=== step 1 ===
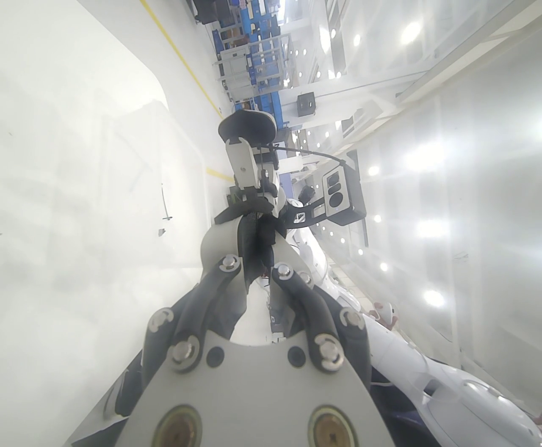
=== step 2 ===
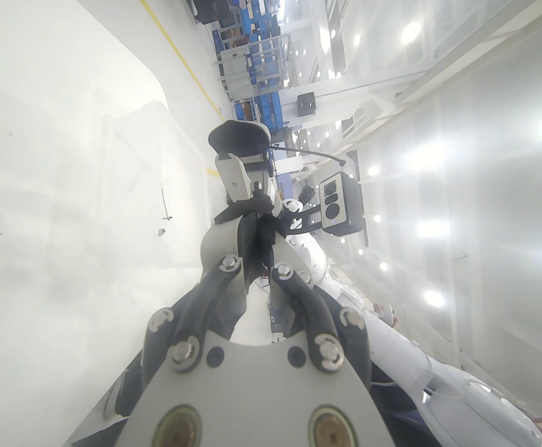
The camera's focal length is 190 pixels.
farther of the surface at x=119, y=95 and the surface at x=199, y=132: The surface at x=199, y=132
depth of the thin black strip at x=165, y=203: 47.0 centimetres
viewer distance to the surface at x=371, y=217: 680.5 centimetres
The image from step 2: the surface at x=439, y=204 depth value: 463.0 centimetres
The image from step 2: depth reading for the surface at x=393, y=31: 494.6 centimetres
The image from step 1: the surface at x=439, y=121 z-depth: 458.0 centimetres
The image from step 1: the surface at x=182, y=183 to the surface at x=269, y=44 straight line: 656.4 centimetres
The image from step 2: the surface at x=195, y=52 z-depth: 303.6 centimetres
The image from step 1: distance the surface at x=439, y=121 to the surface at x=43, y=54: 670.8 centimetres
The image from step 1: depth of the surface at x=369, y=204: 680.0 centimetres
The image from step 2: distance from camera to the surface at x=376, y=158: 648.2 centimetres
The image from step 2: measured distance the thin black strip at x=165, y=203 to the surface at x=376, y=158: 763.7 centimetres
